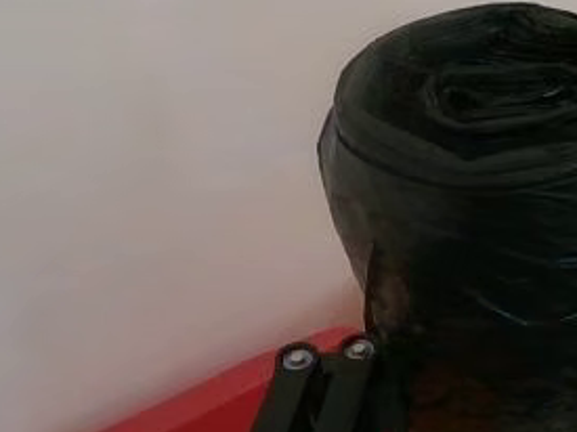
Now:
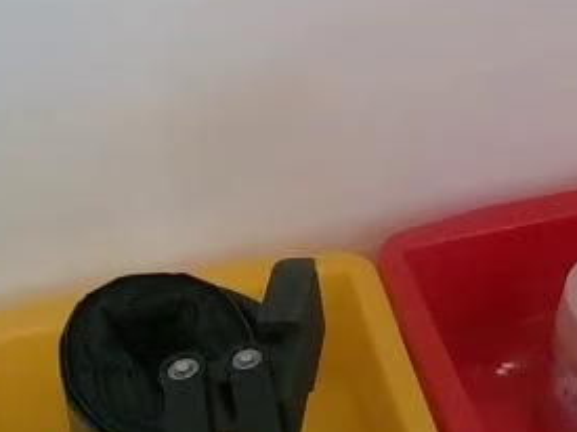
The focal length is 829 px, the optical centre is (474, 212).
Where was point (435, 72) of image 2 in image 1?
out of view
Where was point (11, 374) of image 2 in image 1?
out of view
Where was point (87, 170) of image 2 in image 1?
out of view
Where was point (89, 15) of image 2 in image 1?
out of view
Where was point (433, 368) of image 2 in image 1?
out of view
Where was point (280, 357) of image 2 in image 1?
on the gripper
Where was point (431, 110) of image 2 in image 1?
out of view
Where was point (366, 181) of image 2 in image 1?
out of view
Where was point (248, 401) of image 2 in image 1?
on the gripper
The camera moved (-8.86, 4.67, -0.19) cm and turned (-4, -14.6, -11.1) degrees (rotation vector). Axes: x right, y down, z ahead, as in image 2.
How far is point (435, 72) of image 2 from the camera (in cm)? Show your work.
Same point in image 1: out of view, so can't triangulate
Depth ≈ 30.2 cm
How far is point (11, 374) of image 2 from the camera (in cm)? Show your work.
Same point in image 1: out of view, so can't triangulate
Depth ≈ 29.7 cm
